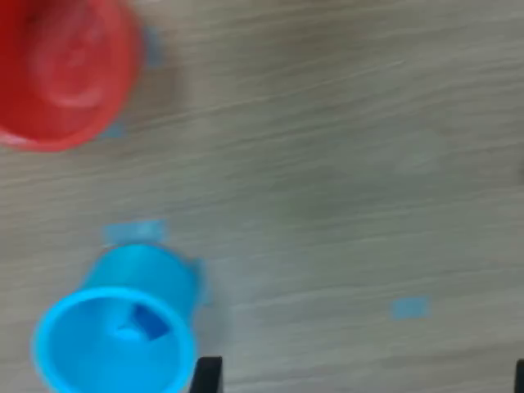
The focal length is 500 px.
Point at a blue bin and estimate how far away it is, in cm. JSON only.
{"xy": [117, 336], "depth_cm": 39.5}
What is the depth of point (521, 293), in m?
0.392
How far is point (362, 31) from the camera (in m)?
0.314
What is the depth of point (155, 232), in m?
0.369
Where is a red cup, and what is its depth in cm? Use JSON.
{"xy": [71, 52], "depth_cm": 31.4}
